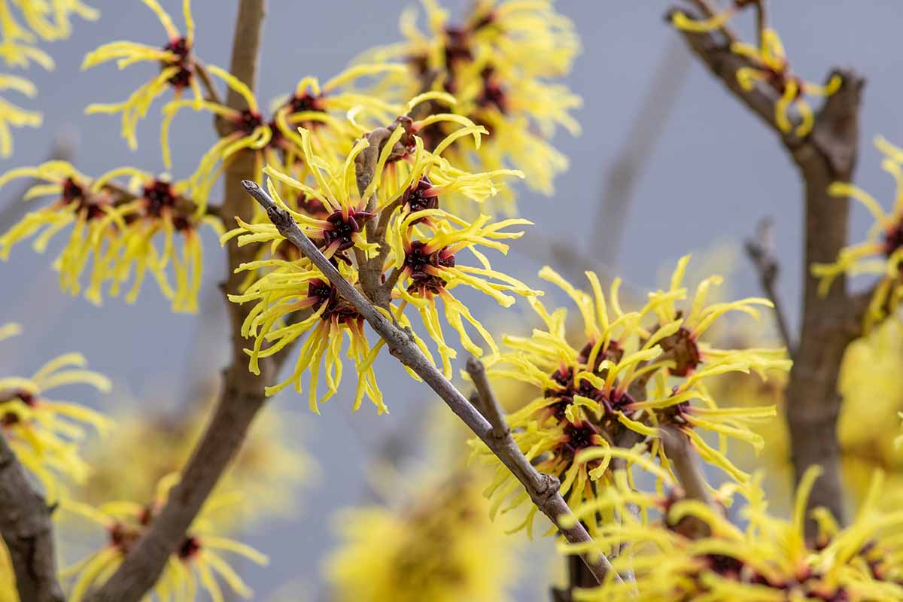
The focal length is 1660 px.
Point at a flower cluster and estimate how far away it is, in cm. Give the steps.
Pixel: (621, 384)
Edge pixels: (472, 443), (784, 351)
Size in pixels = sqrt((784 - 472)^2 + (443 - 351)^2) = 325 px
Real size ≈ 5.7 cm
Distance from the camera = focal length * real size / size in pixels = 1660 * 5.7 / 325 = 29.1 cm
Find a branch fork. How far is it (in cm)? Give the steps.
Pixel: (442, 386)
Edge pixels: (244, 180), (618, 579)
Size in pixels = sqrt((618 - 244)^2 + (579 - 180)^2) = 547 px
Real size ≈ 8.5 cm
Distance from the camera = focal length * real size / size in pixels = 1660 * 8.5 / 547 = 25.8 cm
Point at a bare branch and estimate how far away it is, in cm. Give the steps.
Pixel: (822, 245)
Edge pixels: (699, 0), (840, 520)
Size in pixels = sqrt((840 - 699)^2 + (520 - 0)^2) = 539 px
Real size ≈ 13.7 cm
Distance from the camera = focal length * real size / size in pixels = 1660 * 13.7 / 539 = 42.2 cm
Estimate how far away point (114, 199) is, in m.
0.345
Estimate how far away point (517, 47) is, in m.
0.410
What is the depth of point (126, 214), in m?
0.344
